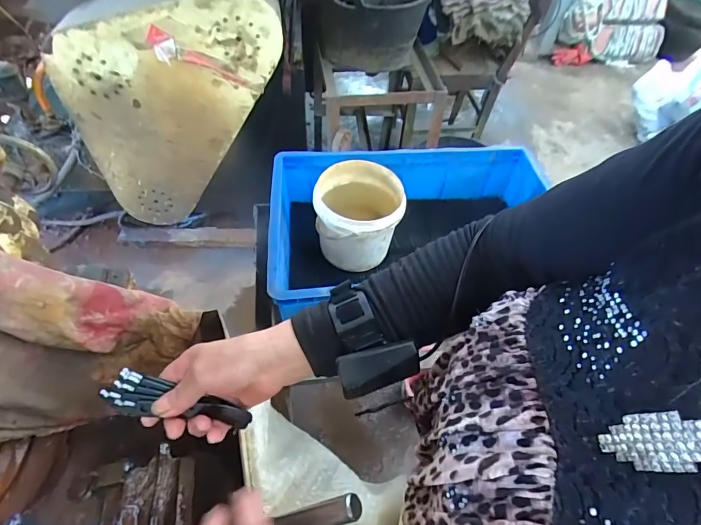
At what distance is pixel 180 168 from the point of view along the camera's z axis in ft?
4.224

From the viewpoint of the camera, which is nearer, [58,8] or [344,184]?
[344,184]

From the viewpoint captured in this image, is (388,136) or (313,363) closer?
(313,363)

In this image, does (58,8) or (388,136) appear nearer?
(58,8)

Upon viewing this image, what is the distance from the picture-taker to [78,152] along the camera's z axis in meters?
1.511

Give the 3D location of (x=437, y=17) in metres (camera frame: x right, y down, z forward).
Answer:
(0.384, -1.086, 1.828)

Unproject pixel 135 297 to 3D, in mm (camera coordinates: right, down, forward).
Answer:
(-257, 42, 493)

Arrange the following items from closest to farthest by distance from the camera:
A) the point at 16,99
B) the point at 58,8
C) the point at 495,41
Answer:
the point at 58,8
the point at 16,99
the point at 495,41

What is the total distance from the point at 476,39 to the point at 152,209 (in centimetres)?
149.3

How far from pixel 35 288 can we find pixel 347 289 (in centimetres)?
30.6

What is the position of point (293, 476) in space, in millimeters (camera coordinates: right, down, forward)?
(-71, 267, 514)

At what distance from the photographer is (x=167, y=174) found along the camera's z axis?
1.300 m

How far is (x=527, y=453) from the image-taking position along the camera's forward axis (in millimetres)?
199

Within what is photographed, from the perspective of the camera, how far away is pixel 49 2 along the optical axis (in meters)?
1.115

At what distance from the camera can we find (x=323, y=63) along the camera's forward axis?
1.563 m

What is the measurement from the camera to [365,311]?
0.361m

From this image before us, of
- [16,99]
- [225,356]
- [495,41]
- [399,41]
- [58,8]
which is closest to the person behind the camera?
[225,356]

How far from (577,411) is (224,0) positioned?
1051 mm

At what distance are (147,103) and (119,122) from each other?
10.5 cm

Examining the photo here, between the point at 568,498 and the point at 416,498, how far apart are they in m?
0.112

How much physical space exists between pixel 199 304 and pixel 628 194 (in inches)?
57.31

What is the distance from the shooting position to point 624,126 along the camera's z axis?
7.741 ft

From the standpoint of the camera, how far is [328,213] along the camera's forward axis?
68.6 centimetres
